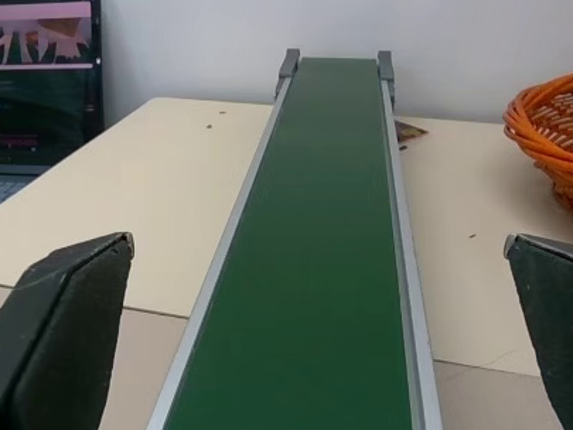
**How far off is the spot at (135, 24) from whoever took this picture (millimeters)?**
The depth is 674 millimeters.

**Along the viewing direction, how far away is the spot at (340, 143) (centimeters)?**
Roughly 38.0 centimeters.

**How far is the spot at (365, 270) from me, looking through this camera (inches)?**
I'd say 9.7 inches.

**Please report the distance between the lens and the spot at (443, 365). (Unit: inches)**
11.2 inches.

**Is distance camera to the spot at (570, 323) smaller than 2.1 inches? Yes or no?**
no

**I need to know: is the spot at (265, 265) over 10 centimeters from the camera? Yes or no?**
yes

